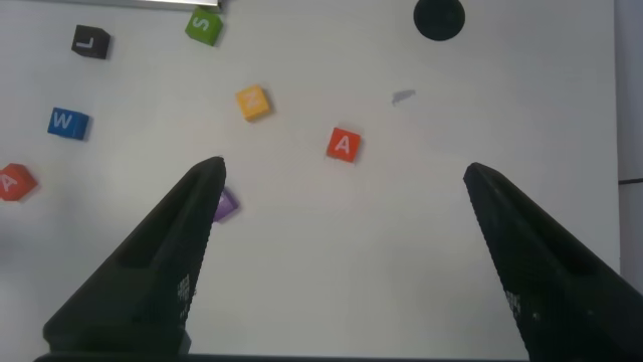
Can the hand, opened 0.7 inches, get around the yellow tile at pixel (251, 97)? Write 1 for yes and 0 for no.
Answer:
0
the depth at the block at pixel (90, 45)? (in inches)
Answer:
The block at pixel (90, 45) appears at a camera distance of 14 inches.
